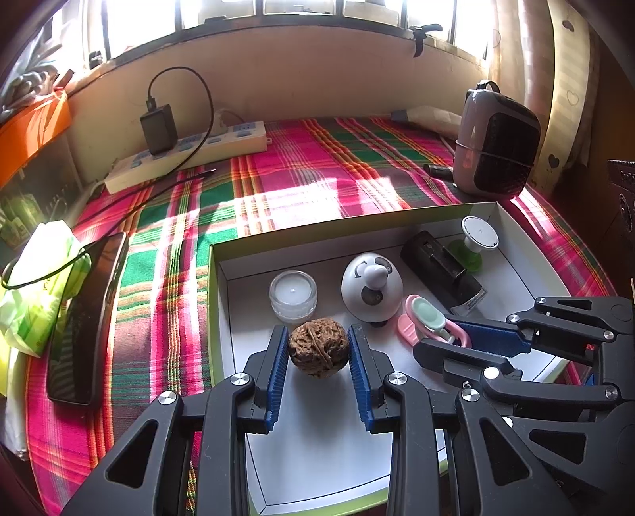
As seen in the photo, which lies farther from the camera: the surface at x=318, y=199 or the surface at x=251, y=99? Return JSON.

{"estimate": "surface at x=251, y=99"}

What's the camera depth reading for the surface at x=261, y=470? (Unit: cm) Return JSON.

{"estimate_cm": 8.8}

What's the z-distance of the surface at x=193, y=339 from the camera? (Unit: cm) Return JSON.

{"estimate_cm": 13.4}

